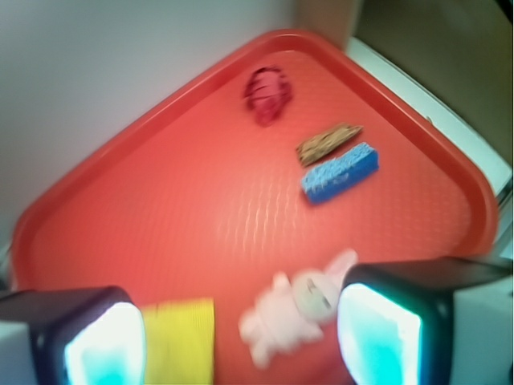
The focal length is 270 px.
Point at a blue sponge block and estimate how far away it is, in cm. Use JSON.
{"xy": [336, 176], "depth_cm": 22.4}
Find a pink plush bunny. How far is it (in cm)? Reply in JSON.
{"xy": [287, 314], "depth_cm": 19.8}
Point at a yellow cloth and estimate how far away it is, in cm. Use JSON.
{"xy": [179, 328], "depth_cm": 21.6}
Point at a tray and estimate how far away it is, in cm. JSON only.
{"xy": [189, 208], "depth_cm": 25.2}
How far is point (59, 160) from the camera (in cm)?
26.9
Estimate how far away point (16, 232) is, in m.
0.27
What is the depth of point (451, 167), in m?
0.22
